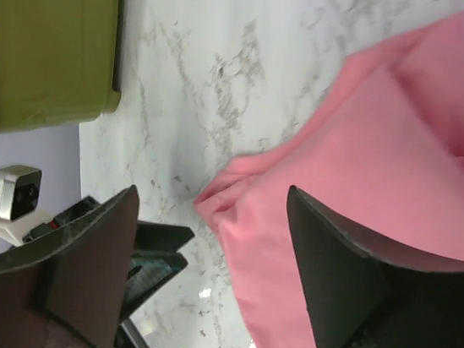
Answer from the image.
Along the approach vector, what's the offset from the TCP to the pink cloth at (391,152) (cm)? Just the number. 3.2
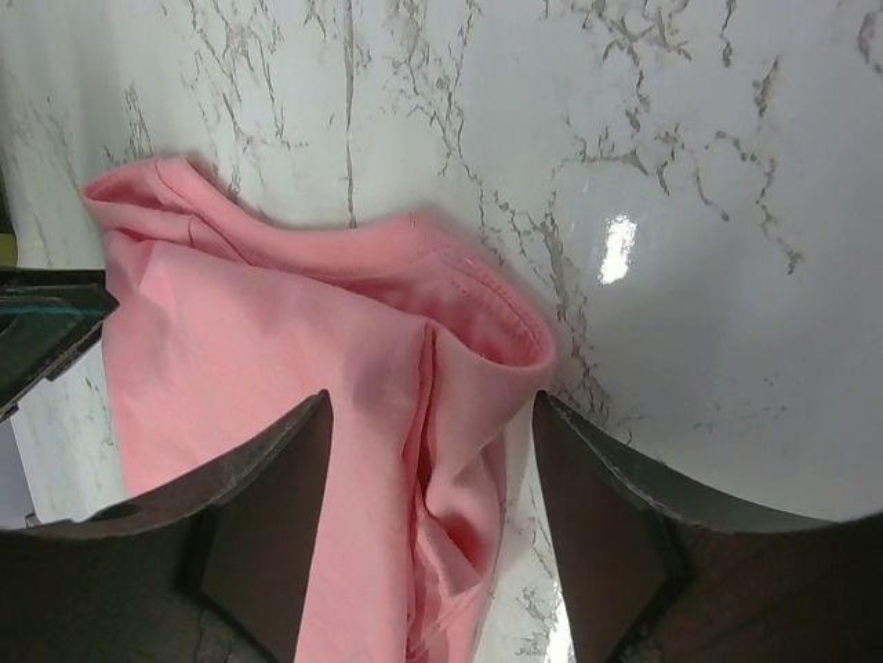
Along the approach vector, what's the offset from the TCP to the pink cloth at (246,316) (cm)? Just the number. 5.0
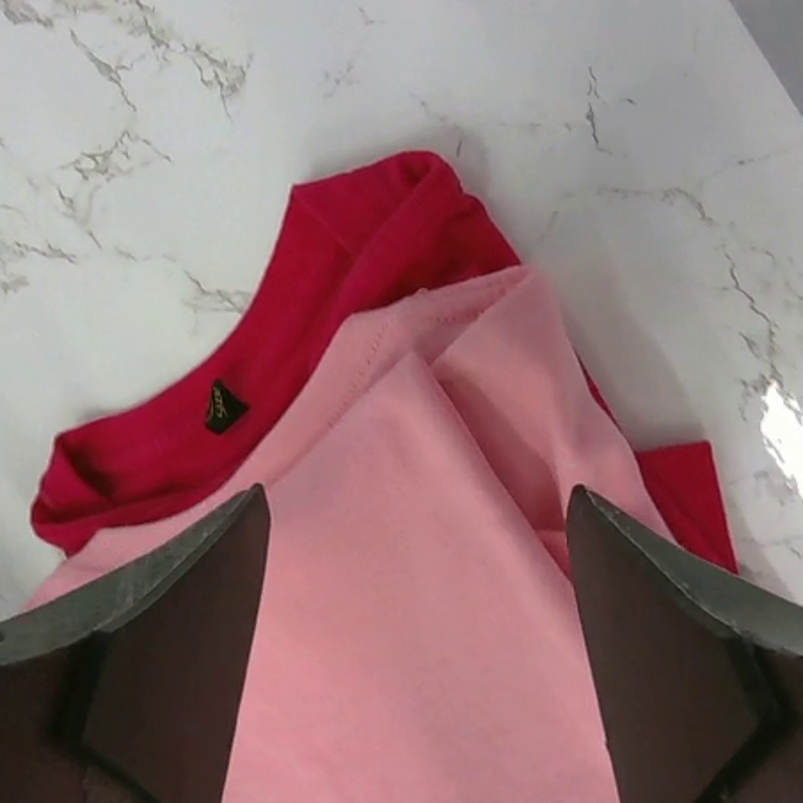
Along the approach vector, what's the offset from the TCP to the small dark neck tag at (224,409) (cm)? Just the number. 7.6
